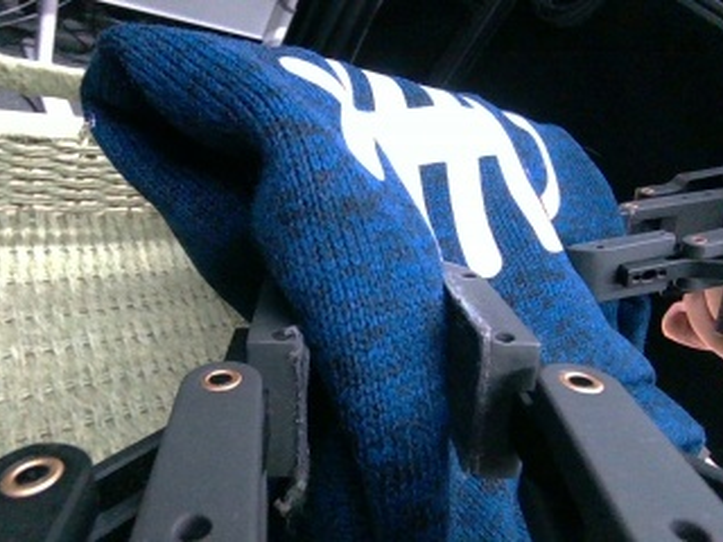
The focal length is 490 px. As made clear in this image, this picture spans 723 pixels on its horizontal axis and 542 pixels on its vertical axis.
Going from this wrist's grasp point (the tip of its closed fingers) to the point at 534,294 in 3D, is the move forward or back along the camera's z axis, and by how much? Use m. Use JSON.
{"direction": "forward", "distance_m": 0.040}

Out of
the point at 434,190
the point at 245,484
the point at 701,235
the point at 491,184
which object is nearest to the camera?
the point at 245,484

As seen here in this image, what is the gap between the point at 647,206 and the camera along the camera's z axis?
235 millimetres

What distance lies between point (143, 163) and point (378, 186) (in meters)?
0.045

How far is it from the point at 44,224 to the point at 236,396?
334 mm

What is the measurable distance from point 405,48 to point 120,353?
5.289 ft

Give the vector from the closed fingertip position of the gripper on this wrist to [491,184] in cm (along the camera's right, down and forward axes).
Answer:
(3.9, -3.5, 4.3)

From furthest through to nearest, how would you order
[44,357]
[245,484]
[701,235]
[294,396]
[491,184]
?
[44,357] > [701,235] > [491,184] > [294,396] > [245,484]

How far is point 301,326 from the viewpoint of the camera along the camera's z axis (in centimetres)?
8.2

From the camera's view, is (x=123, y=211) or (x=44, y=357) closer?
(x=44, y=357)

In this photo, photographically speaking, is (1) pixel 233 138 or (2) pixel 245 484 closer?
(2) pixel 245 484

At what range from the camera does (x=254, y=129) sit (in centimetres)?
8.1

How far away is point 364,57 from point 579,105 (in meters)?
0.749

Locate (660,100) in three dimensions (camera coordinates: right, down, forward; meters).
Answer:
(0.702, -0.402, 1.198)

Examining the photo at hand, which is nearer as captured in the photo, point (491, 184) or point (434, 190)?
point (434, 190)

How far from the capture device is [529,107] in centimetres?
149.1

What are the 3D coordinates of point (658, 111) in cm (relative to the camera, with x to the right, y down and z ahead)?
(70.2, -37.8, 120.7)

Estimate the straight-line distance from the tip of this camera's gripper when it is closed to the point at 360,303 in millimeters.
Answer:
32

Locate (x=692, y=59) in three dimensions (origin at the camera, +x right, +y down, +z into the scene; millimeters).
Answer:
(732, -469, 1134)

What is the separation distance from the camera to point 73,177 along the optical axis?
1.064 ft

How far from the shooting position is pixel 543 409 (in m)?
0.068

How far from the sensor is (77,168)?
1.052 feet

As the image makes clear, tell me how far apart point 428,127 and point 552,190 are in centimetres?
8.0

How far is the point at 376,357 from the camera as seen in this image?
0.082 m

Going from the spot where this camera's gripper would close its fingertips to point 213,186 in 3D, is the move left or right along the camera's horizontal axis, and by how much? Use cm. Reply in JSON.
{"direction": "left", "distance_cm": 3.0}

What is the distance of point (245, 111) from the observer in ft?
0.262

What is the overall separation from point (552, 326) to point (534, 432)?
0.095 meters
